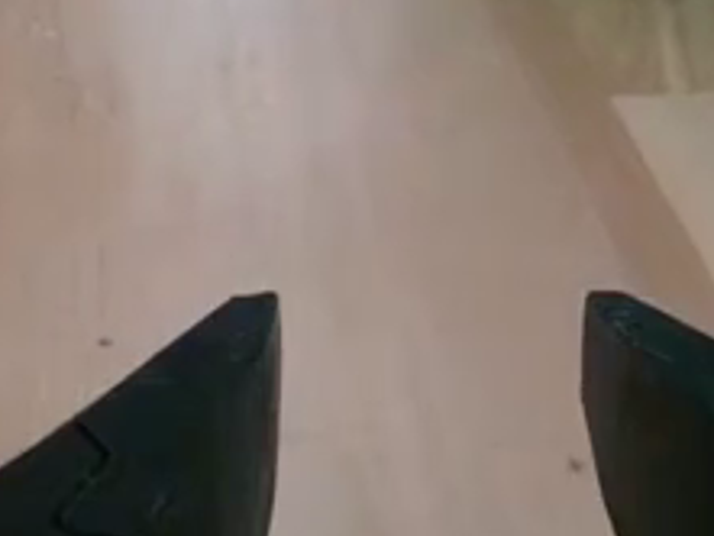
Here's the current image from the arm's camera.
Say the depth of the spot at (431, 463).
A. 14.7 centimetres
B. 25.3 centimetres
A
Find the depth of the spot at (579, 211).
A. 8.8 centimetres
B. 18.4 centimetres
B
delta depth the spot at (453, 62) vs the spot at (234, 485)?
A. 12.7 centimetres
B. 9.0 centimetres
C. 4.6 centimetres
D. 6.4 centimetres
A
